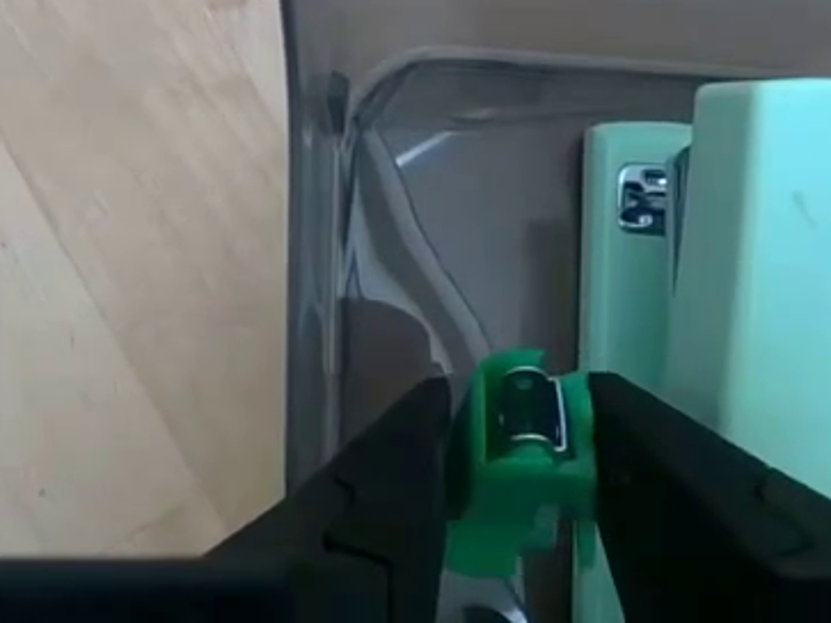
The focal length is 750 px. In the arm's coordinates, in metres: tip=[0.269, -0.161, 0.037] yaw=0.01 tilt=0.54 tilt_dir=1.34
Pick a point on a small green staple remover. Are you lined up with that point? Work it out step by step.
Small green staple remover: at (516, 450)
Spot straight below the gripper: (516, 404)
Error right in the image ≈ -0.004 m
Error up in the image ≈ -0.005 m
Image right, in the arm's axes = (cos(yaw), sin(yaw)) = (cos(0.01), sin(0.01)) = (1.000, 0.010)
Image up, in the arm's axes = (-sin(yaw), cos(yaw)) = (-0.010, 1.000)
Move = error right × image right + error up × image up = -0.004 × (1.000, 0.010) + (-0.005) × (-0.010, 1.000) = (-0.004, -0.005) m
Target = tip + move = (0.269, -0.161) + (-0.004, -0.005) = (0.265, -0.166) m
Distance to move = √((-0.004)² + (-0.005)²) = 0.006 m
Lined up (within 0.02 m)? 0.006 < 0.02, so yes
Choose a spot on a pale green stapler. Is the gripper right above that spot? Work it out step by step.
Pale green stapler: at (786, 296)
Spot straight below the gripper: (516, 404)
Error right in the image ≈ 0.032 m
Error up in the image ≈ 0.015 m
Image right, in the arm's axes = (cos(yaw), sin(yaw)) = (cos(0.01), sin(0.01)) = (1.000, 0.010)
Image up, in the arm's axes = (-sin(yaw), cos(yaw)) = (-0.010, 1.000)
Move = error right × image right + error up × image up = 0.032 × (1.000, 0.010) + 0.015 × (-0.010, 1.000) = (0.032, 0.015) m
Target = tip + move = (0.269, -0.161) + (0.032, 0.015) = (0.301, -0.146) m
Distance to move = √(0.032² + 0.015²) = 0.035 m
Lined up (within 0.02 m)? 0.035 ≥ 0.02, so no
